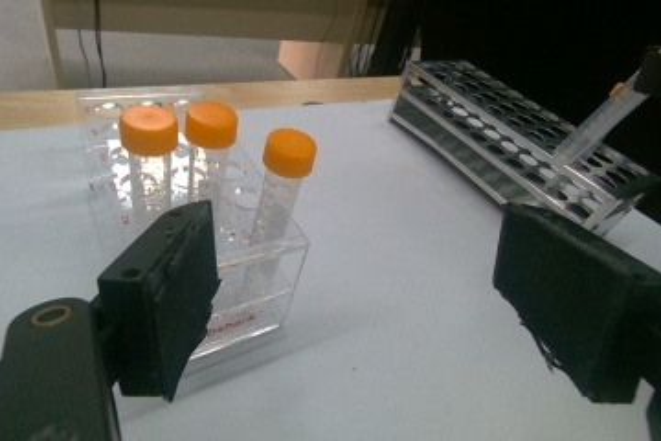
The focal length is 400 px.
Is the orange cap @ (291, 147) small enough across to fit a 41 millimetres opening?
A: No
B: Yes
B
